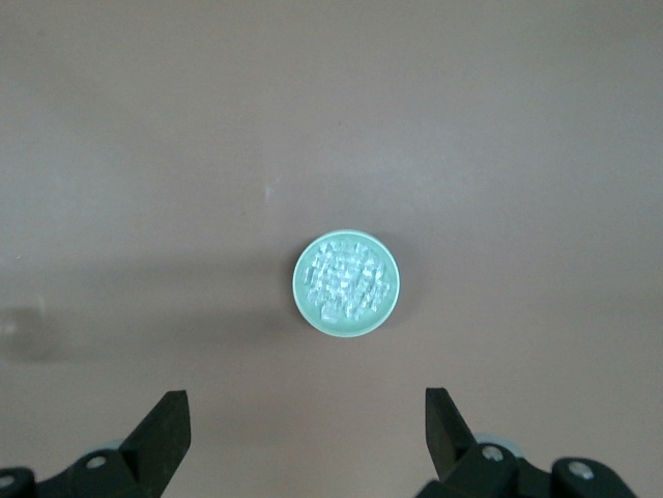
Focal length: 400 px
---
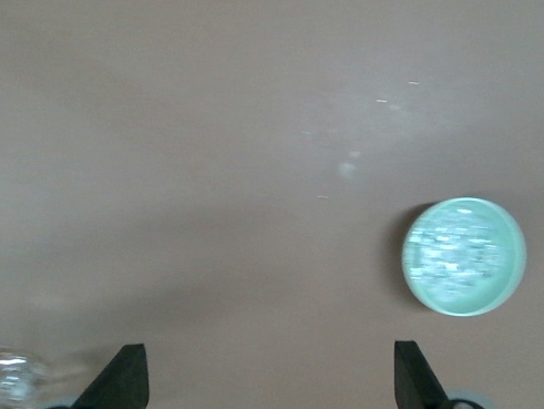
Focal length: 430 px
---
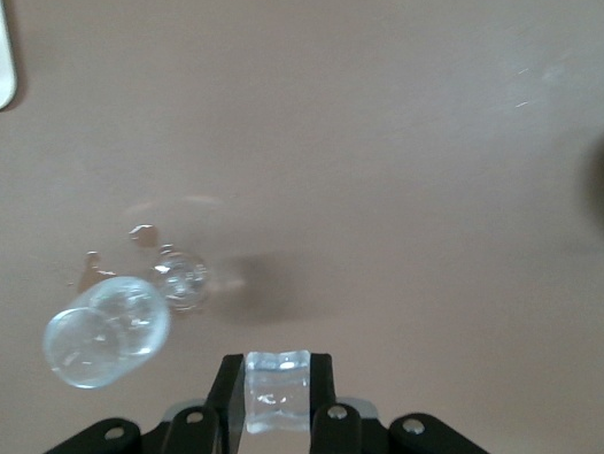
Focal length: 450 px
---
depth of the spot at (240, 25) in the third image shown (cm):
47.8
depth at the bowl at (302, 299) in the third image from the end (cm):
52.4
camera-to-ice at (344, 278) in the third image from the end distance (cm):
53.5
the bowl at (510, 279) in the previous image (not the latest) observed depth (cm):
47.8
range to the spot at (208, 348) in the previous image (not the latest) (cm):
53.1
